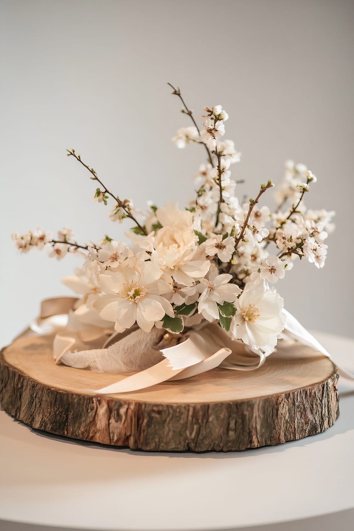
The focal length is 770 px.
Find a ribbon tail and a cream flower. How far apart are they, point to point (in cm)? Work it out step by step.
Ribbon tail: pixel (169, 367), depth: about 77.4 cm
Cream flower: pixel (177, 246), depth: about 80.2 cm
Difference in the image plane: about 12.3 cm
Depth difference = 80.2 - 77.4 = 2.8 cm
Straight-line distance = sqrt(difference in the image plane^2 + depth difference^2) = sqrt(12.3^2 + 2.8^2) = 12.6 cm
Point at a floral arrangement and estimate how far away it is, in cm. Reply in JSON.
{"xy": [195, 248], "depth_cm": 78.3}
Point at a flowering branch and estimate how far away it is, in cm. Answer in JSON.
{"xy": [107, 190], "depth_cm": 77.3}
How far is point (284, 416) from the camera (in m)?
0.747
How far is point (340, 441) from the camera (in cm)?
77.0
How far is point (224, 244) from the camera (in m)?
0.770
